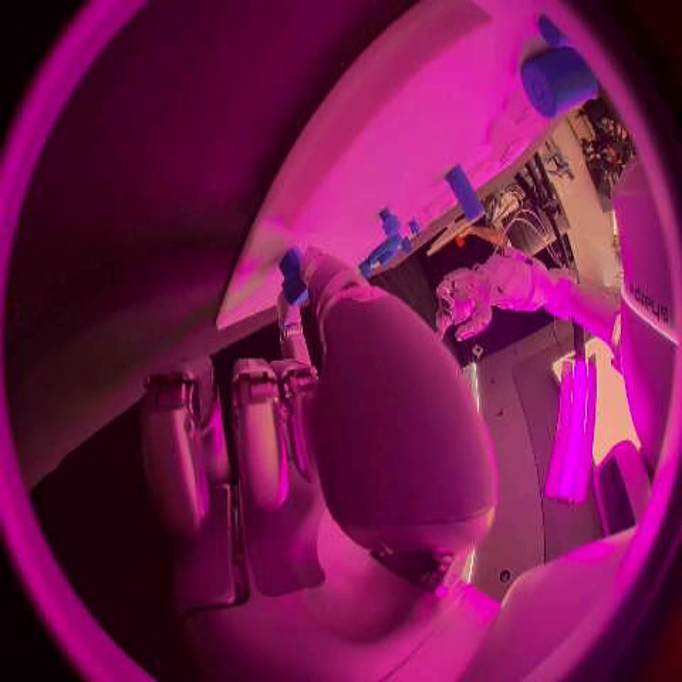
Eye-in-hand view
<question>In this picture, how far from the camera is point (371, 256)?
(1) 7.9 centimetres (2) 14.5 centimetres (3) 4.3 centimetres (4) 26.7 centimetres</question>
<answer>(4)</answer>
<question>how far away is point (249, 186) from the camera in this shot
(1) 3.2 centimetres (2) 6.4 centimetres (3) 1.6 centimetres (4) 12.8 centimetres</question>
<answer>(2)</answer>
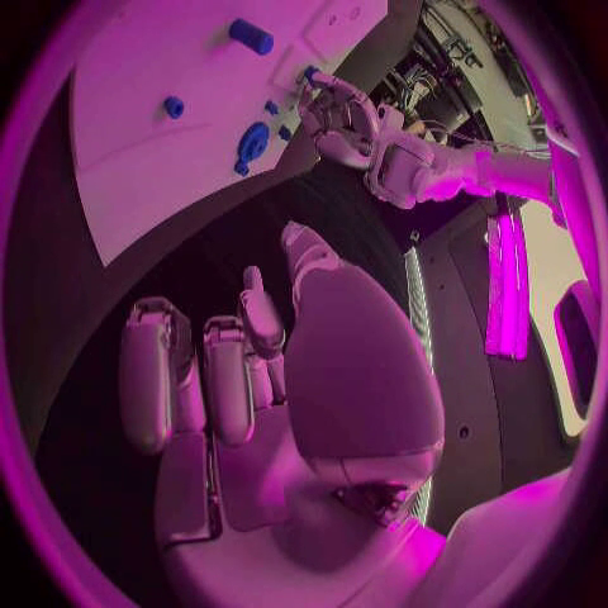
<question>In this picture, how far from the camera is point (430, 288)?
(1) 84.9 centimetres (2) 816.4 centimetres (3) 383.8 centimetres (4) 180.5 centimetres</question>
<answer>(4)</answer>
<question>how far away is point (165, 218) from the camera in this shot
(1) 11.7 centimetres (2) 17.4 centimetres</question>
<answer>(2)</answer>
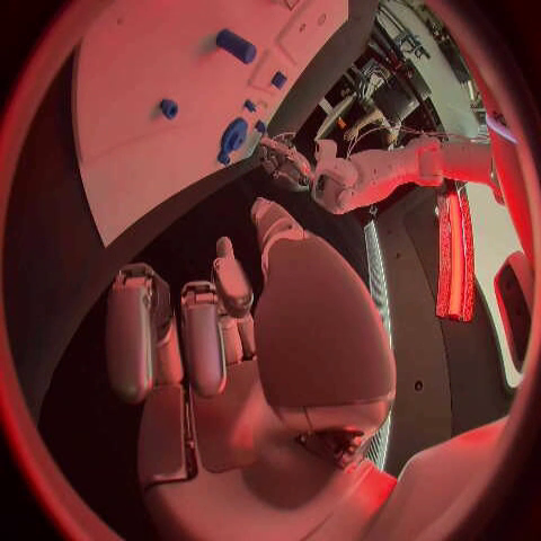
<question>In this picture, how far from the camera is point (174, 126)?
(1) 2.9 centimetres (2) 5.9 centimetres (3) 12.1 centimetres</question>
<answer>(3)</answer>
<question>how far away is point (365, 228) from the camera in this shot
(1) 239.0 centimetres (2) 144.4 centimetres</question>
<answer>(1)</answer>
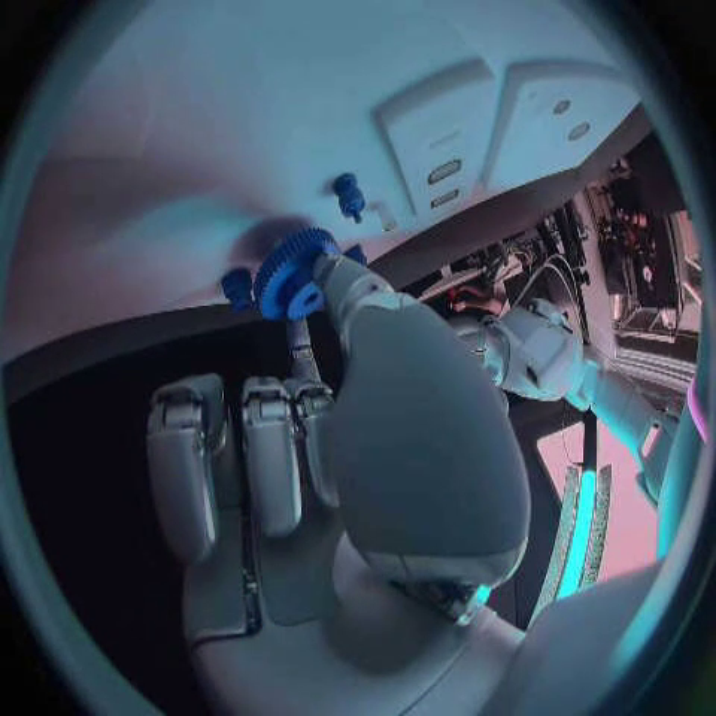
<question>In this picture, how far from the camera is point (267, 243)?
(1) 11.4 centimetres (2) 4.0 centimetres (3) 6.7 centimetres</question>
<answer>(1)</answer>
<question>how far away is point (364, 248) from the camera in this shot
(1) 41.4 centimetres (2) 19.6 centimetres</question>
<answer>(2)</answer>
